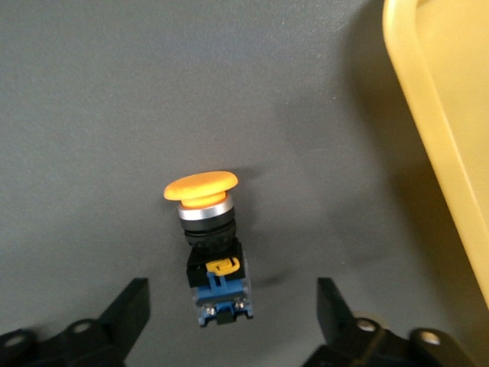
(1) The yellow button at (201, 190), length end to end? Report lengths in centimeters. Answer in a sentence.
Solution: I'd guess 3.8 cm.
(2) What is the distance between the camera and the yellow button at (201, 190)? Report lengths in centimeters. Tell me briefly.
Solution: Around 14.6 cm.
